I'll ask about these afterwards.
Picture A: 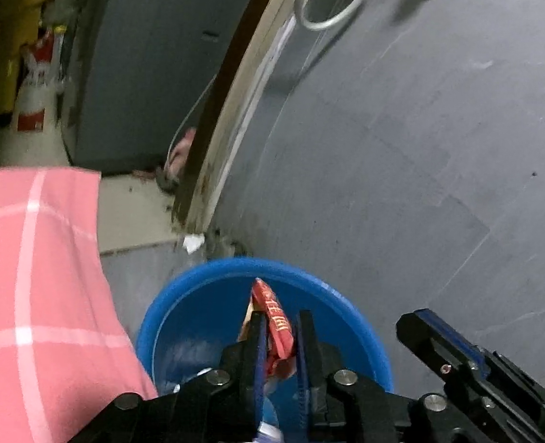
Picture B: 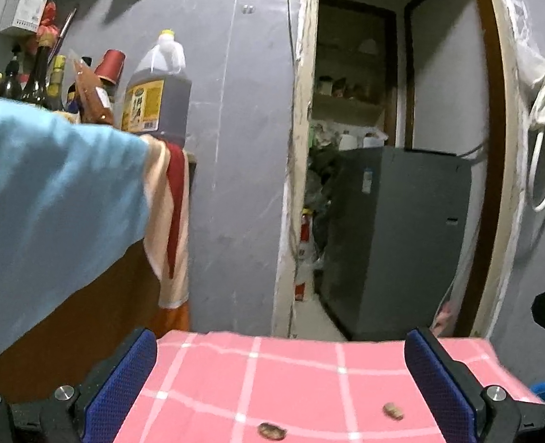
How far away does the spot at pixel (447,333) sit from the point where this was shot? approx. 101.6 centimeters
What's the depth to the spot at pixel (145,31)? approx. 56.9 centimeters
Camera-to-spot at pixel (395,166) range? approx. 102.4 centimeters
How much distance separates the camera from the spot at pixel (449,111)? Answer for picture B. approx. 128.0 centimeters
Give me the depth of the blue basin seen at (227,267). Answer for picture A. approx. 33.0 centimeters
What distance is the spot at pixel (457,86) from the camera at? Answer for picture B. approx. 118.2 centimeters
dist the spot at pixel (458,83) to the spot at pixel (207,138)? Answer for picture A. approx. 65.2 centimeters
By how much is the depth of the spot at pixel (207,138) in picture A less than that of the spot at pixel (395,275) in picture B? 29.5 centimeters
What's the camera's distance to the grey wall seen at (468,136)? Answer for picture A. approx. 44.9 centimeters
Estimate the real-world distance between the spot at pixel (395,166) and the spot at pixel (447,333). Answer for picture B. approx. 72.7 centimeters
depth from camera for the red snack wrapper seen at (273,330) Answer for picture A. approx. 10.4 centimeters
